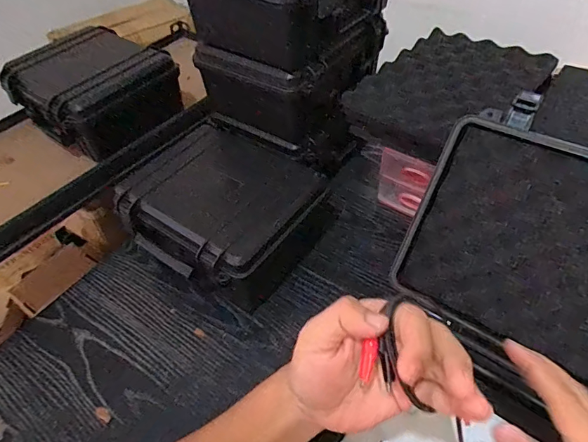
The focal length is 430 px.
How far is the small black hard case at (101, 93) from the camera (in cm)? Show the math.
Edge pixels: (38, 127), (163, 49)
Actual size ≈ 27.9 cm
Size in the image = √((163 - 38)² + (127 - 49)²) = 147 px
Depth = focal length · actual size / size in the image = 430 · 27.9 / 147 = 81.6 cm
